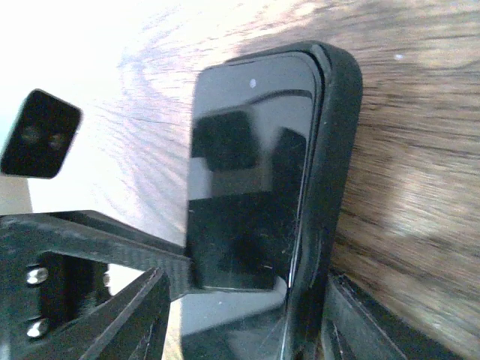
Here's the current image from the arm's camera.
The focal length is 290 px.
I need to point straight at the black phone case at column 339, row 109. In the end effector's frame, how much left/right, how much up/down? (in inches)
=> right 1.0 in and up 2.2 in
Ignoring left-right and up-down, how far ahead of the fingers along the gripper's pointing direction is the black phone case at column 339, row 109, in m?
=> 0.011 m
